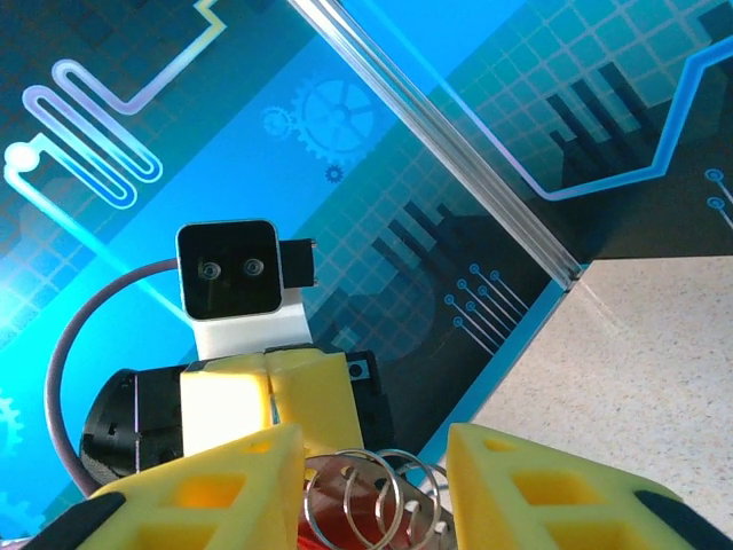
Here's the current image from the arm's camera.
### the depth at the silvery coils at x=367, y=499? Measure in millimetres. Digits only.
104

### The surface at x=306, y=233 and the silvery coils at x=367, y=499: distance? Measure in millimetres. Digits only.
648

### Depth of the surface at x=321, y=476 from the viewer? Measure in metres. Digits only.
0.11

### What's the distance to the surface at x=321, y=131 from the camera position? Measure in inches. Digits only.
29

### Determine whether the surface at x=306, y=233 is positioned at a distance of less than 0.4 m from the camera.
No.

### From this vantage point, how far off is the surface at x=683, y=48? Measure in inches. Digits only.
16

